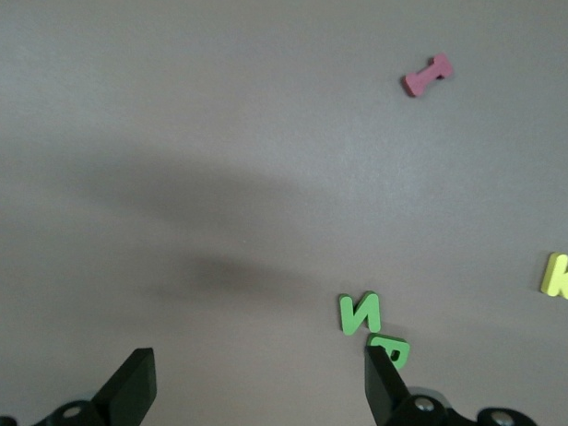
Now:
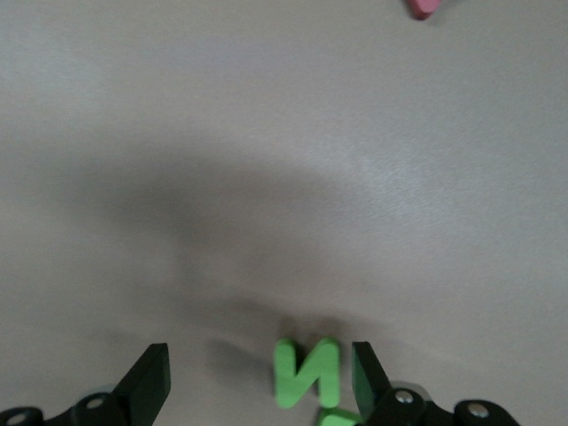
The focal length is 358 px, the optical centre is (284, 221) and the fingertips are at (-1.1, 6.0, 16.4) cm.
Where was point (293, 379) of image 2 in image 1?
[352, 317]
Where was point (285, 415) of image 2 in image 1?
[348, 339]
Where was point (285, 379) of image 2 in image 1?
[347, 317]
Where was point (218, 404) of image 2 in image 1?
[306, 336]
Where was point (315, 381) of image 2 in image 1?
[365, 317]
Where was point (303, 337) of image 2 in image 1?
[355, 292]
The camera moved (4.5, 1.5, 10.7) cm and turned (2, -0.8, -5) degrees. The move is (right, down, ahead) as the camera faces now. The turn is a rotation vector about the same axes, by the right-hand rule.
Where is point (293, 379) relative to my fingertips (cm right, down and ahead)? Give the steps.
Match in image 1: (352, 317)
Lens distortion: small
With the camera's turn undone = (352, 317) rotated by (-2, 0.8, 5) degrees = (349, 337)
Parallax in x = 349 - 293 = 56 px
Pixels from centre = 349 - 284 = 65 px
Depth = (focal length × move right - pixels from centre × move ahead) / parallax = (358 × 4.5 - 65 × 10.7) / 56 = (1611 - 695.5) / 56 = 915.5 / 56 = 16.3 cm
Right of the camera = (x - centre x) × depth / focal length = (293 - 284) × 16.3 / 358 = 0.4 cm
Down from the camera = (y - centre y) × depth / focal length = (379 - 221) × 16.3 / 358 = 7.2 cm
From the fingertips = (right, down, depth) - fingertips = (0.4, 7.2, 16.3) - (-1.1, 6.0, 16.4) = (1.5, 1.2, -0.1) cm
Between the fingers? maybe
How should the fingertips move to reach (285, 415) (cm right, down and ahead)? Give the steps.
Match in image 1: (348, 339)
Lens distortion: small
With the camera's turn undone = (348, 339) rotated by (-2, 0.8, 5) degrees = (343, 359)
Parallax in x = 343 - 285 = 58 px
Pixels from centre = 343 - 284 = 59 px
Depth = (focal length × move right - pixels from centre × move ahead) / parallax = (358 × 4.5 - 59 × 10.7) / 58 = (1611 - 631.3) / 58 = 979.7 / 58 = 16.9 cm
Right of the camera = (x - centre x) × depth / focal length = (285 - 284) × 16.9 / 358 = 0.0 cm
Down from the camera = (y - centre y) × depth / focal length = (415 - 221) × 16.9 / 358 = 9.2 cm
From the fingertips = (right, down, depth) - fingertips = (0.0, 9.2, 16.9) - (-1.1, 6.0, 16.4) = (1.1, 3.2, 0.5) cm
Between the fingers? no
